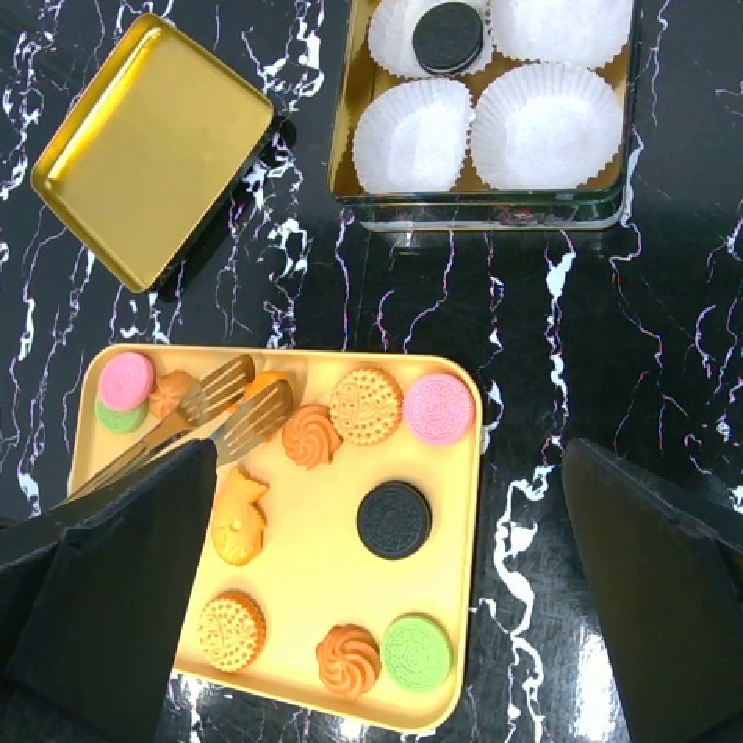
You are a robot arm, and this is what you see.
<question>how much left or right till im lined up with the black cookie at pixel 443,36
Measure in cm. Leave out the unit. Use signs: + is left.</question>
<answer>-3.5</answer>
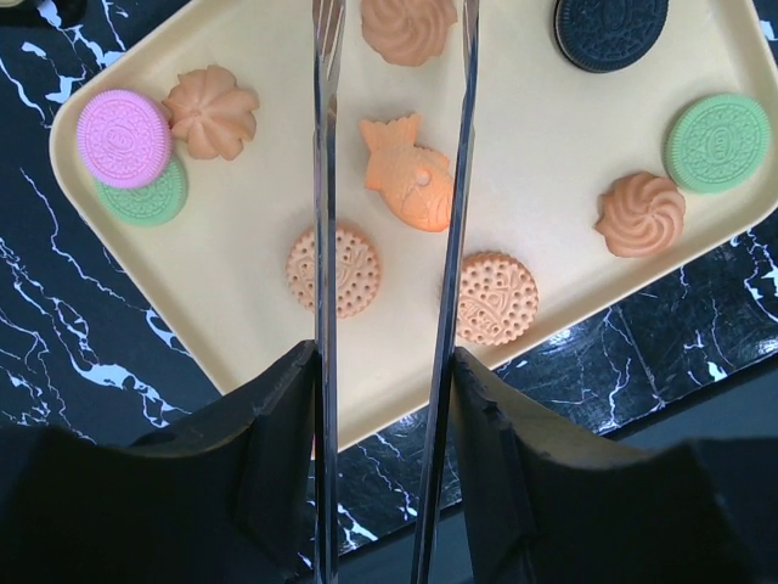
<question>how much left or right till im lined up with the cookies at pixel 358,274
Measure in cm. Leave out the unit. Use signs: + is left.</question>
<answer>+1.5</answer>
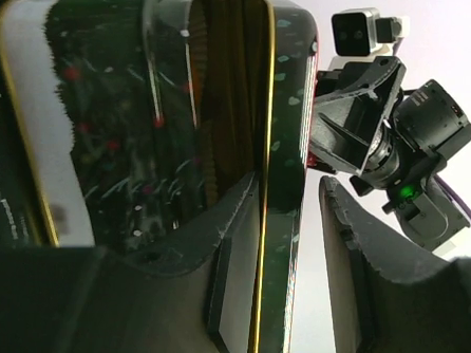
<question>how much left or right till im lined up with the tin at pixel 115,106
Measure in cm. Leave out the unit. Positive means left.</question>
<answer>+5.2</answer>
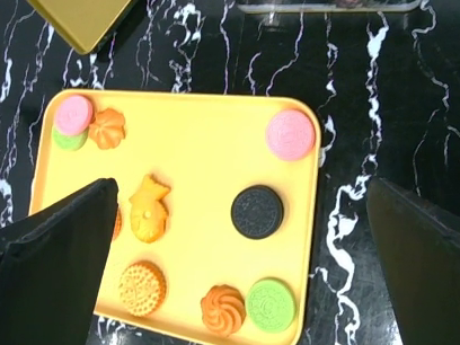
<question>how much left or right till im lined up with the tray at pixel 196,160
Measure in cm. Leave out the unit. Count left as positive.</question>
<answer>+4.4</answer>
